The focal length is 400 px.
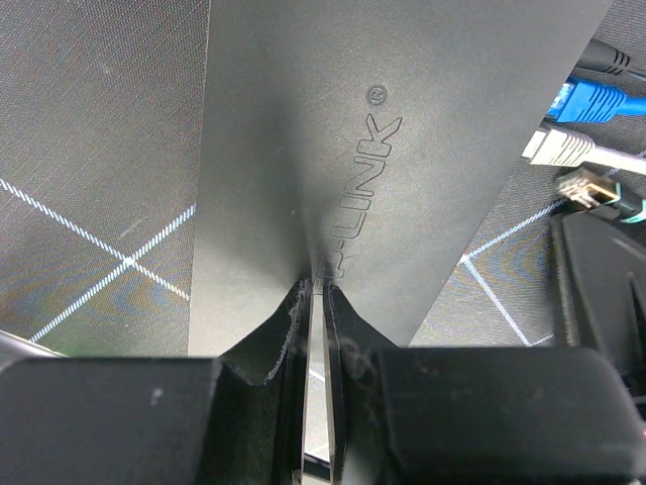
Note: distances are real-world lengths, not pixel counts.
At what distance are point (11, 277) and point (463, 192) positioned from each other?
0.179 meters

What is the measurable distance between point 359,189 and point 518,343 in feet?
0.584

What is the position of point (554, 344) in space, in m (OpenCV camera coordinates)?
(0.147, 0.063, 0.251)

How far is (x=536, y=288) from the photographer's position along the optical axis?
21.2 centimetres

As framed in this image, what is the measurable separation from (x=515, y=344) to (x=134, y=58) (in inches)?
9.70

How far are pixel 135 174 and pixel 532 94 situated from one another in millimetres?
130

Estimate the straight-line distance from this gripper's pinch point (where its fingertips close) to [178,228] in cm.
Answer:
6.0

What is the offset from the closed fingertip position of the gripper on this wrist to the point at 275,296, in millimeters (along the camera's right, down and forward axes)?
(-16, 3, 11)

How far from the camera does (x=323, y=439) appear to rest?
0.949 ft

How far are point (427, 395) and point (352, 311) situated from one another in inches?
3.21

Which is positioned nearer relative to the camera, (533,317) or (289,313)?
(289,313)

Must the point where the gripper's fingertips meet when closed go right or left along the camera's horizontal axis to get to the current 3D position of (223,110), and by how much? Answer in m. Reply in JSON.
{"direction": "left", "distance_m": 0.025}

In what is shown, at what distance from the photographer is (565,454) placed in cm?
2.9

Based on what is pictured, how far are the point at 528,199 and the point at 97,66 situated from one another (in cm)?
16.9

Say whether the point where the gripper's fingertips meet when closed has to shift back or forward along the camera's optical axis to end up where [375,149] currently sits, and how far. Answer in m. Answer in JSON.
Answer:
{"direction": "back", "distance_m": 0.030}

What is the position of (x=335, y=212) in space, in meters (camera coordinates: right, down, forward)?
(0.004, -0.011, 0.134)

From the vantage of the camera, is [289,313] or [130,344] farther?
[130,344]

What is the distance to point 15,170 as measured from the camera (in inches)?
5.19

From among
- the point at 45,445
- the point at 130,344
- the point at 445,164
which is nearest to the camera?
the point at 45,445

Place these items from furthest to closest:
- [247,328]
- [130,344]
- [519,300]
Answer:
[519,300], [130,344], [247,328]

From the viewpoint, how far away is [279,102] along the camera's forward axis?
0.361 ft

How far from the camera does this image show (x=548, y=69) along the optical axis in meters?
0.108

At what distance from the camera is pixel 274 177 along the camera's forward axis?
12.6 centimetres

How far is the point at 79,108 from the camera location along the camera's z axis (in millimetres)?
122

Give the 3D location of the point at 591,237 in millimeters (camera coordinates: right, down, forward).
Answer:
(118, -3, 172)

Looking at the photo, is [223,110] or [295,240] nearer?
[223,110]

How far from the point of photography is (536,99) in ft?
0.371
